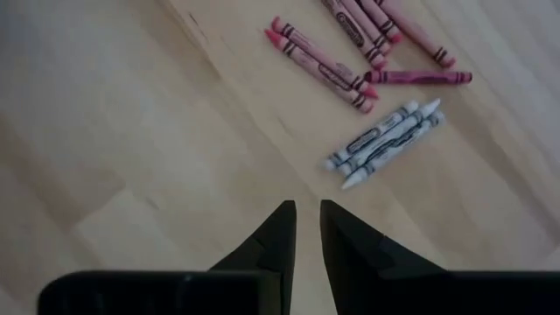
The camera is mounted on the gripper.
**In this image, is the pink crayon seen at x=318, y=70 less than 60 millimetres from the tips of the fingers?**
no

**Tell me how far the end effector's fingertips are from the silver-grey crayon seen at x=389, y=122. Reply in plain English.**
124 millimetres from the fingertips.

